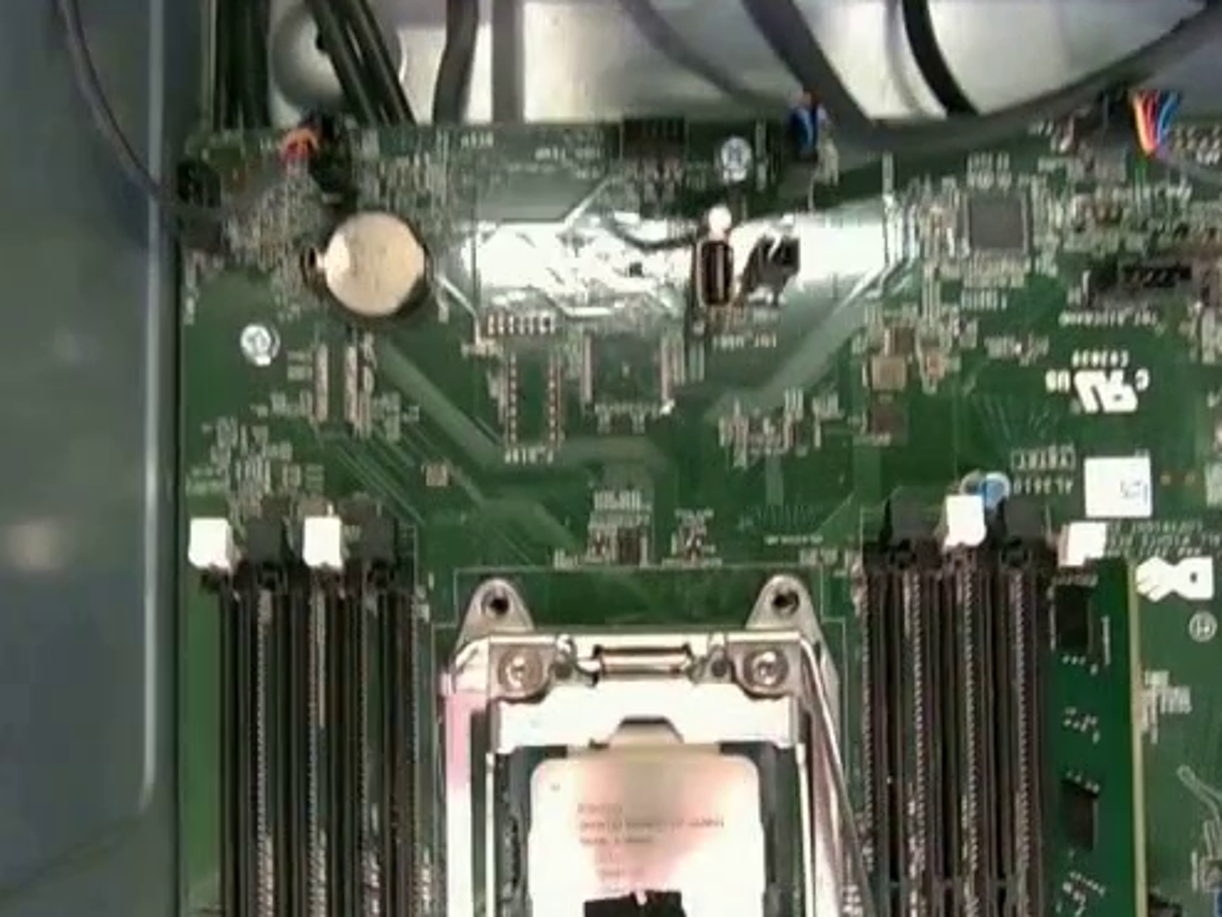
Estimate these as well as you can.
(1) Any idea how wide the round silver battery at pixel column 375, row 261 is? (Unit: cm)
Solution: 2.0 centimeters
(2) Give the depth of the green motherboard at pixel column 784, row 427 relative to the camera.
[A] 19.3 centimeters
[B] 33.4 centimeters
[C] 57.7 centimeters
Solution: [A] 19.3 centimeters
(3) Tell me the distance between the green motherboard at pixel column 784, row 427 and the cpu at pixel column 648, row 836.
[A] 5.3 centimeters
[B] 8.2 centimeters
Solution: [B] 8.2 centimeters
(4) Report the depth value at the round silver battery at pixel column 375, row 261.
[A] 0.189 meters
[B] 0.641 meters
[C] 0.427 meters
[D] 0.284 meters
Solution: [A] 0.189 meters
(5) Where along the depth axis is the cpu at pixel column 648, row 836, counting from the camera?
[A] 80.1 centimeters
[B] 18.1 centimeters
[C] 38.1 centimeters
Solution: [B] 18.1 centimeters
